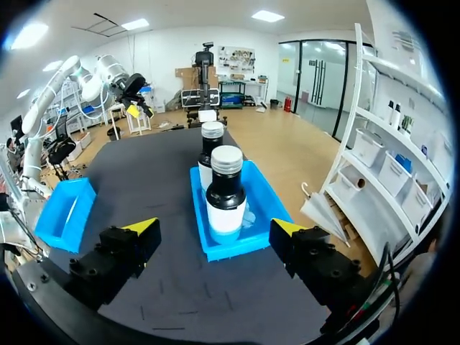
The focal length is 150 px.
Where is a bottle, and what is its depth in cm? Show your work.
Position in the image: (226, 194)
Endpoints: (206, 194), (245, 194)
Size in pixels = 245 - 206 = 39 px
Physical size: about 5.8 cm
Depth = focal length * physical size / size in pixels = 150 * 5.8 / 39 = 22.3 cm
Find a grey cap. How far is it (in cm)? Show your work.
Position in the image: (226, 157)
Endpoints: (210, 159), (242, 159)
Size in pixels = 242 - 210 = 32 px
Physical size: about 3.9 cm
Depth = focal length * physical size / size in pixels = 150 * 3.9 / 32 = 18.3 cm
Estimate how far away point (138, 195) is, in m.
0.391
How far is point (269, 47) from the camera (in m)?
3.357
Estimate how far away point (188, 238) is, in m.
0.296
